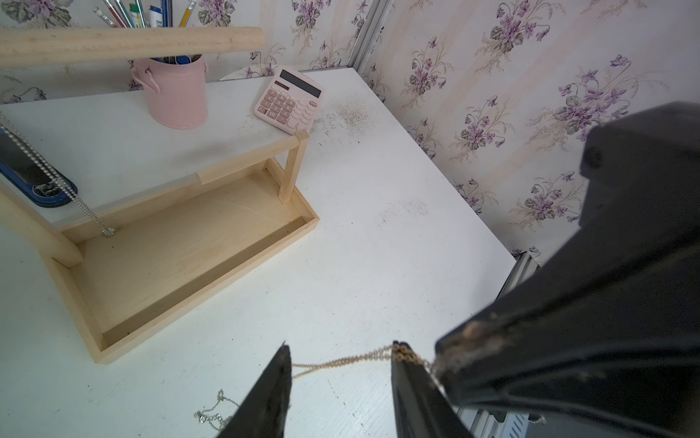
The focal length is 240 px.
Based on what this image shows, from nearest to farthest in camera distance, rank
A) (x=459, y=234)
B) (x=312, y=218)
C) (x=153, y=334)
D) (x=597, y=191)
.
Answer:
(x=597, y=191), (x=153, y=334), (x=312, y=218), (x=459, y=234)

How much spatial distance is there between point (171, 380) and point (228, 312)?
0.09m

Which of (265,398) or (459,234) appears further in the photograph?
(459,234)

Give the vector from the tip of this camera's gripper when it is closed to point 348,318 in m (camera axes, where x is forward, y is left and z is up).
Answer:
(0.300, -0.004, -0.104)

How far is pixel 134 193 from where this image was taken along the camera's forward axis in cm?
35.7

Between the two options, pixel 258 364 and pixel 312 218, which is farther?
pixel 312 218

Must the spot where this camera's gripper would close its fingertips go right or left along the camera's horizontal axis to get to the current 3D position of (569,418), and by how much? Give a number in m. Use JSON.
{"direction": "right", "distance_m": 0.061}

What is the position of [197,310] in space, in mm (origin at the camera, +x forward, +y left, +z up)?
(322, 195, -116)

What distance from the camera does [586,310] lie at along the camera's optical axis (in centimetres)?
5.5

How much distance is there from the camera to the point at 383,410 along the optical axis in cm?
35.4

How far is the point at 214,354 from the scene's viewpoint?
30.8cm

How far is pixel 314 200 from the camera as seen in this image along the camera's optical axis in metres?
0.48

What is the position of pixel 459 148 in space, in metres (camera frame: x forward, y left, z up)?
(0.695, -0.324, 0.180)

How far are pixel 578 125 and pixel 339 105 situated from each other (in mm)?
530

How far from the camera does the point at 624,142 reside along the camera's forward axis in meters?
0.08

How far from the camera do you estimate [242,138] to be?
1.570 ft

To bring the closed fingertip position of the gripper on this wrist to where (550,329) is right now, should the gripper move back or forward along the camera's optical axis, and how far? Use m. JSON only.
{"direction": "back", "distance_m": 0.039}

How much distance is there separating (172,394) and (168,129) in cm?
37.8

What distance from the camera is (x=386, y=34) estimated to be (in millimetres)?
710

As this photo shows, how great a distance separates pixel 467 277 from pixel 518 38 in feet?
1.62

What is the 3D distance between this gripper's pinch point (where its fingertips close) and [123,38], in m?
0.24

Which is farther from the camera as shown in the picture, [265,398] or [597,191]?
[597,191]

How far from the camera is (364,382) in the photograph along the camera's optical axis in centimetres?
36.1

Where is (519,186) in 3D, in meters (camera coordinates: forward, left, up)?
(0.631, -0.448, 0.071)

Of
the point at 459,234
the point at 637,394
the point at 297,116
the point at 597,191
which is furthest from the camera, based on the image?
the point at 459,234

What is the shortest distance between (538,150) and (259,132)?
63.4cm

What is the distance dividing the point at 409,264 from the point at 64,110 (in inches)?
24.45
